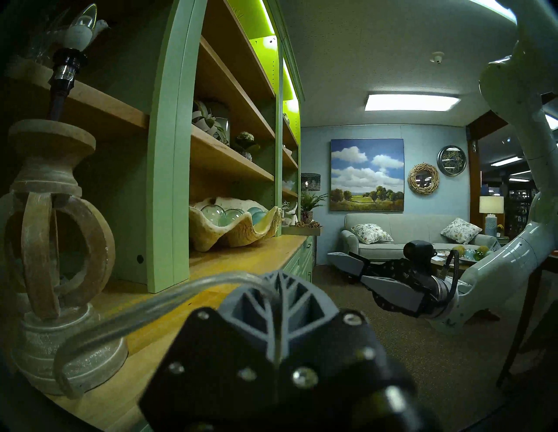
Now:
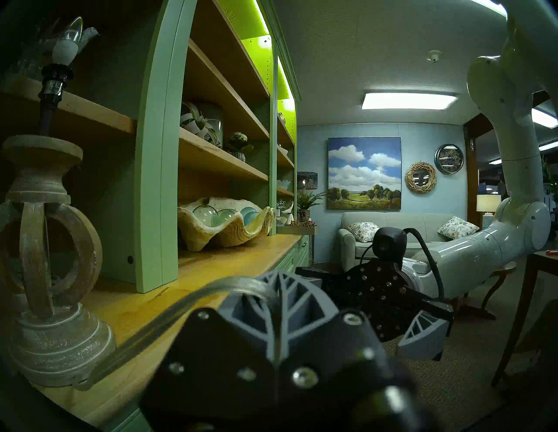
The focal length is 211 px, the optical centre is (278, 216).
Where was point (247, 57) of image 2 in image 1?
[254, 56]
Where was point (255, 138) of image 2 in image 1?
[261, 138]
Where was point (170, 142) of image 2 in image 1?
[183, 138]
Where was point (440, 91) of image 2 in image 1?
[443, 93]
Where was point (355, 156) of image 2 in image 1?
[358, 157]
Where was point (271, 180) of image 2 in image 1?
[277, 180]
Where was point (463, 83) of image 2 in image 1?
[466, 85]
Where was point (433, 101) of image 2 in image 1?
[436, 102]
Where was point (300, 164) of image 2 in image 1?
[304, 165]
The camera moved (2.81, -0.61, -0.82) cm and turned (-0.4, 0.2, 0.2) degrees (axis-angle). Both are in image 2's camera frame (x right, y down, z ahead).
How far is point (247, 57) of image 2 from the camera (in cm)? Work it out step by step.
Match in image 1: (254, 56)
Lens distortion: too large to triangulate
Estimated depth ≈ 88.2 cm
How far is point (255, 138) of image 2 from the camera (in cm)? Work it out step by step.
Match in image 1: (261, 138)
Lens distortion: small
Corrected for the turn = (261, 138) rotated by (0.4, -0.2, -0.2) degrees = (260, 136)
Disparity in x = 260 - 255 = 5 px, too small to triangulate
Estimated depth ≈ 127.1 cm
